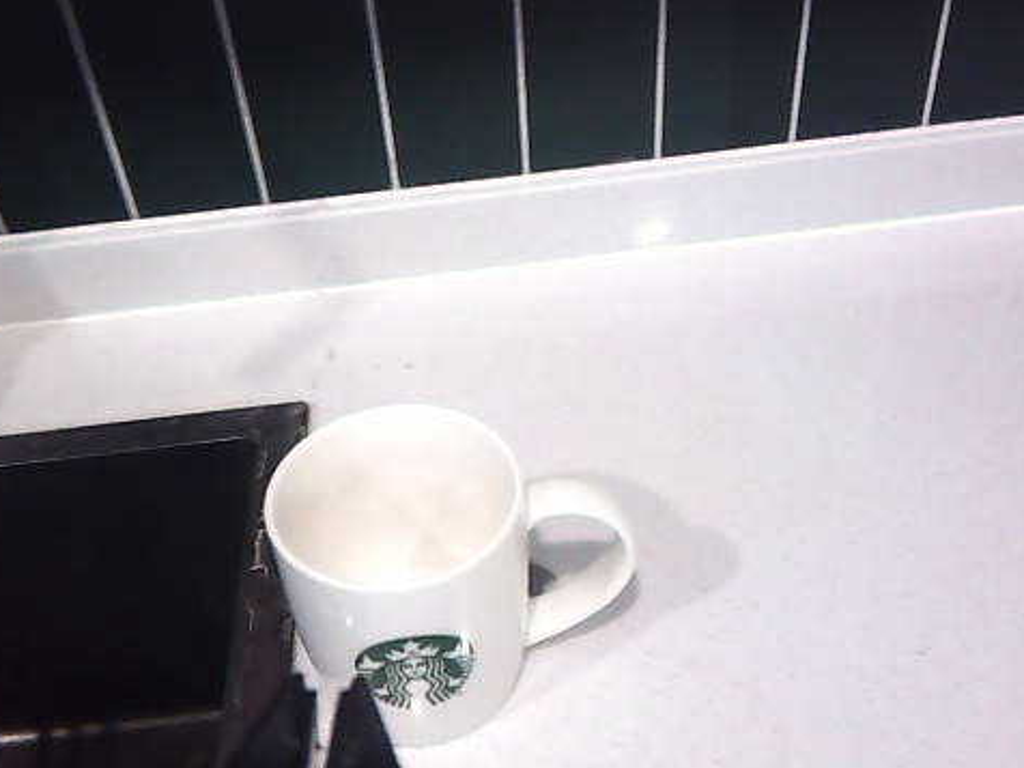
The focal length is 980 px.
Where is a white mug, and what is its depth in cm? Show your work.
Pixel: (403, 510)
Edge pixels: (316, 431), (524, 647)
Size in the image = sqrt((524 - 316)**2 + (647 - 431)**2) = 300 px
Physical size ~ 10.6 cm
Distance from the camera = focal length * physical size / size in the image = 980 * 10.6 / 300 = 34.6 cm
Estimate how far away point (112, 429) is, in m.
0.502
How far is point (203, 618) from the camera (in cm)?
54.3
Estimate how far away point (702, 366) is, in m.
0.504
